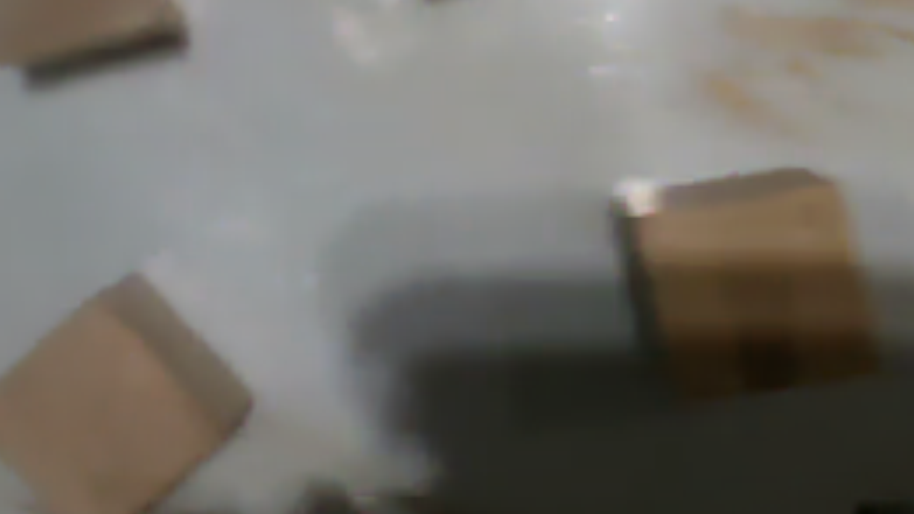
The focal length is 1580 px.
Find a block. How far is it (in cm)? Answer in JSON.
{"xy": [117, 407], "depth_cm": 24.3}
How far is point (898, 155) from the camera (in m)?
0.257
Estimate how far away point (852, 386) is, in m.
0.261
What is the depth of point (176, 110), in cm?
27.0
